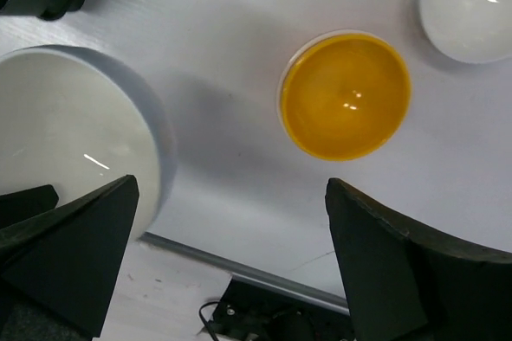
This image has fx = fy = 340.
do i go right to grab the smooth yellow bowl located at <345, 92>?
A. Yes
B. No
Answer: A
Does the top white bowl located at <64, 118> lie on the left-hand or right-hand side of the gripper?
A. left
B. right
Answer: A
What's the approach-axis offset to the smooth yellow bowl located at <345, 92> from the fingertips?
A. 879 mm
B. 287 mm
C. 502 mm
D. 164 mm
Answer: D
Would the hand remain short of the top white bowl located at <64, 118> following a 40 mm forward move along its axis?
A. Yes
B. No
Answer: A
